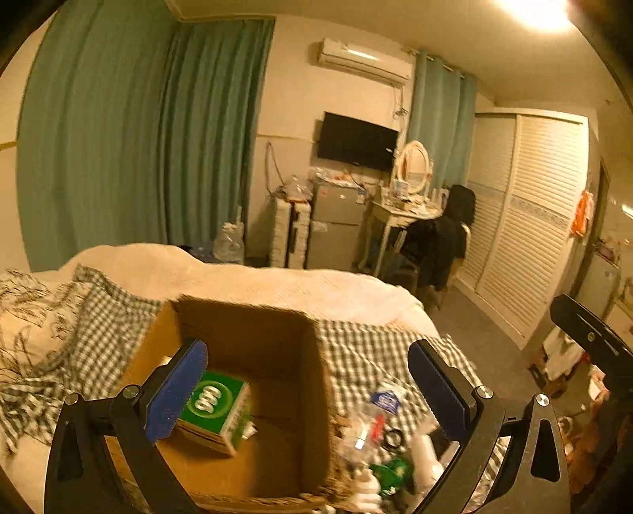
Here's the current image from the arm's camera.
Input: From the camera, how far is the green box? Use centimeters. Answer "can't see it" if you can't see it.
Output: around 25cm
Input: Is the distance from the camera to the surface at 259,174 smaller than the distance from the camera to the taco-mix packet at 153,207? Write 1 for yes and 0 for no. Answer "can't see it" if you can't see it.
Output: can't see it
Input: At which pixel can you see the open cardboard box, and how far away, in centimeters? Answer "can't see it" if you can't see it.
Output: 237,328, 38cm
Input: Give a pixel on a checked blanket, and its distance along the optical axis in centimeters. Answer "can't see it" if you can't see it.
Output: 356,348, 49cm
